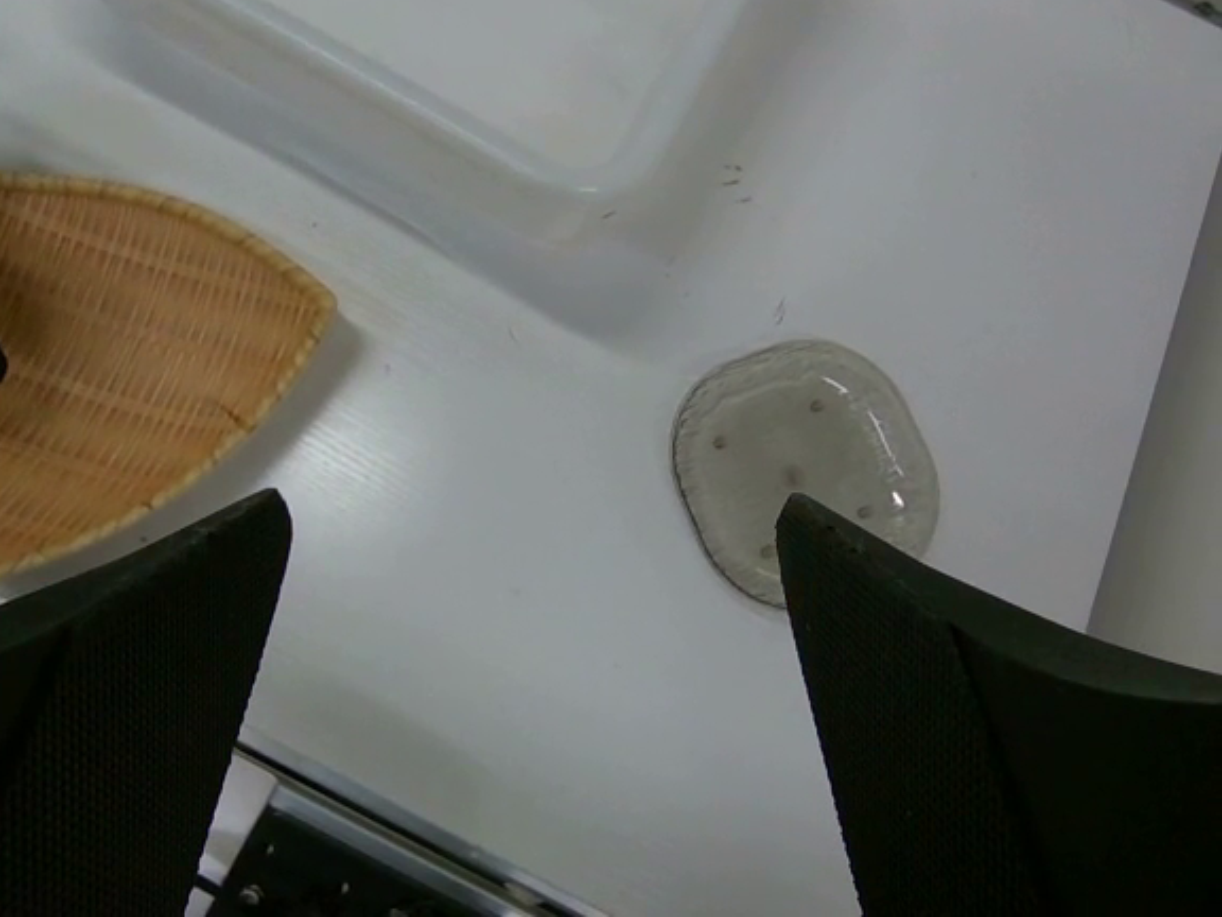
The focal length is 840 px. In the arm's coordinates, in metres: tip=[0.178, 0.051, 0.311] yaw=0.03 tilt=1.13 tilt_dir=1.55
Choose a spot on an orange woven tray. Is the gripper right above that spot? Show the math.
Orange woven tray: at (151, 327)
Going straight down, the gripper lands at: (501, 584)
Error right in the picture: about -0.191 m
Error up in the picture: about 0.133 m
Picture right, in the arm's axes = (cos(yaw), sin(yaw)) = (cos(0.03), sin(0.03)) = (1.000, 0.030)
Picture up, in the arm's axes = (-sin(yaw), cos(yaw)) = (-0.030, 1.000)
Move = error right * picture right + error up * picture up = -0.191 * (1.000, 0.030) + 0.133 * (-0.030, 1.000) = (-0.195, 0.127) m
New position = tip + move = (0.178, 0.051) + (-0.195, 0.127) = (-0.017, 0.178) m
Length of the move = sqrt((-0.195)^2 + 0.127^2) = 0.233 m
Lined up (within 0.02 m)? 0.233 >= 0.02, so no
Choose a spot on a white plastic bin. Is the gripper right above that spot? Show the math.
White plastic bin: at (486, 62)
Going straight down, the gripper lands at: (501, 584)
Error right in the picture: about -0.015 m
Error up in the picture: about 0.318 m
Picture right, in the arm's axes = (cos(yaw), sin(yaw)) = (cos(0.03), sin(0.03)) = (1.000, 0.030)
Picture up, in the arm's axes = (-sin(yaw), cos(yaw)) = (-0.030, 1.000)
Move = error right * picture right + error up * picture up = -0.015 * (1.000, 0.030) + 0.318 * (-0.030, 1.000) = (-0.025, 0.318) m
New position = tip + move = (0.178, 0.051) + (-0.025, 0.318) = (0.153, 0.369) m
Length of the move = sqrt((-0.025)^2 + 0.318^2) = 0.319 m
Lined up (within 0.02 m)? 0.319 >= 0.02, so no
